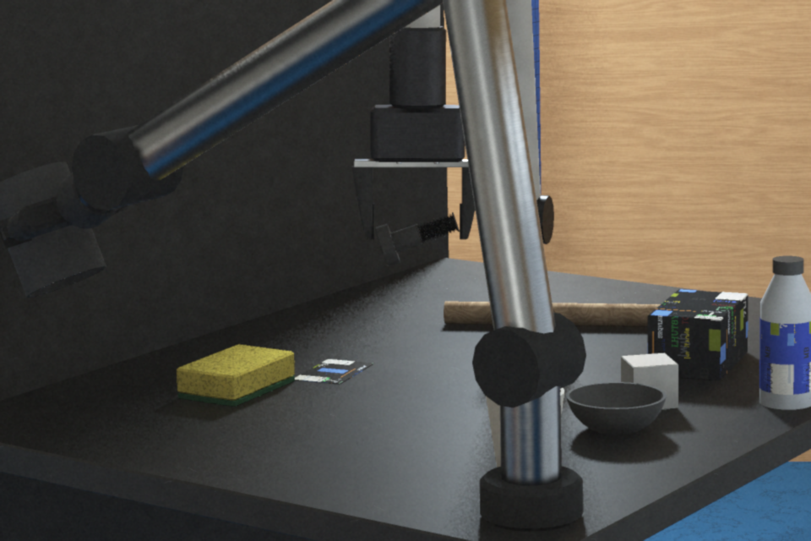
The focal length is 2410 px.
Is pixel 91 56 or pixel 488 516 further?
pixel 91 56

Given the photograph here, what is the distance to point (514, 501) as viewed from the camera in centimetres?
198.6

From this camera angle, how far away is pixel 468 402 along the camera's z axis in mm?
2381

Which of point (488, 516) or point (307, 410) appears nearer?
point (488, 516)

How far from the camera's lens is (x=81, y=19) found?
2466mm

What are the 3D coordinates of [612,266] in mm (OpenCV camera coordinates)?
(434, -8, 5069)

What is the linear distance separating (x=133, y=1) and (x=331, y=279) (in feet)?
1.59

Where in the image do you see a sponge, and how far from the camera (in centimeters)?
(236, 375), 238.4 centimeters

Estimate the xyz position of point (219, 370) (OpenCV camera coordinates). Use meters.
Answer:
(-0.186, 0.100, 2.401)

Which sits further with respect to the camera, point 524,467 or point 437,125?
point 437,125

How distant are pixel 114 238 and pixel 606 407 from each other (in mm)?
576

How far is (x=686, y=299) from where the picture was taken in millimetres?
2512

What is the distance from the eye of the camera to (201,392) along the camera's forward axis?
2403 mm

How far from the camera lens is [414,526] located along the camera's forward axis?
2013 mm

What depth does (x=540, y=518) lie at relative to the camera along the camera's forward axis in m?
1.99

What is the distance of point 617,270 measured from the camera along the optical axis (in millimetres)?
5069

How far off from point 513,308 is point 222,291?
78.3 centimetres

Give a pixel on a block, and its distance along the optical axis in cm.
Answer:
(653, 374), 233.0 cm

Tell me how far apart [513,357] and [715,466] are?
11.35 inches
